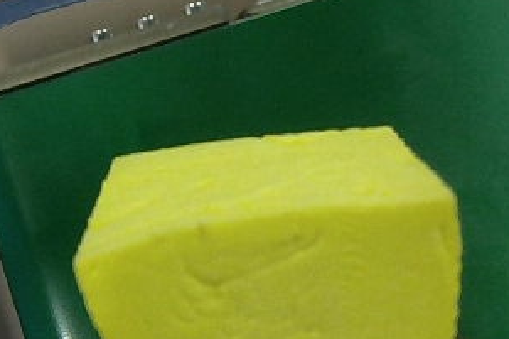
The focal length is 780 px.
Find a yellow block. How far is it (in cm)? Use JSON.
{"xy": [268, 279], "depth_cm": 12.4}
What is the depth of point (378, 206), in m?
0.124
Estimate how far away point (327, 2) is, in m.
0.230
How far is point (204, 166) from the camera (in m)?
0.147
